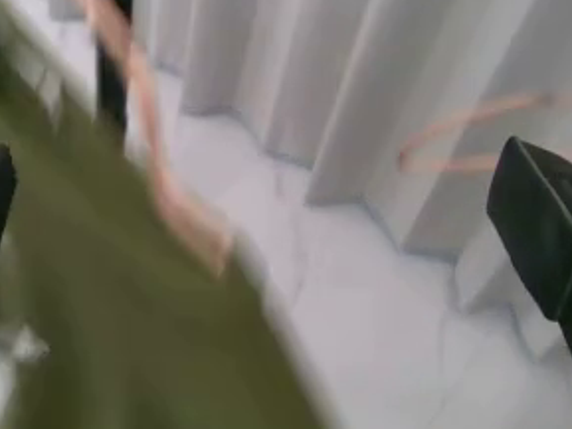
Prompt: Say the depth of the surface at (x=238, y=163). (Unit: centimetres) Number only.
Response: 156.5

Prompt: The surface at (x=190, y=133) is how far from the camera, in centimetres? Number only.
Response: 159.8

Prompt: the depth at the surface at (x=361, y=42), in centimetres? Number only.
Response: 126.7

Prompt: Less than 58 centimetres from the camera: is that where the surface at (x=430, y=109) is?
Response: No

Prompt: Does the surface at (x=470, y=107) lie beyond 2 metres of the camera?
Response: No

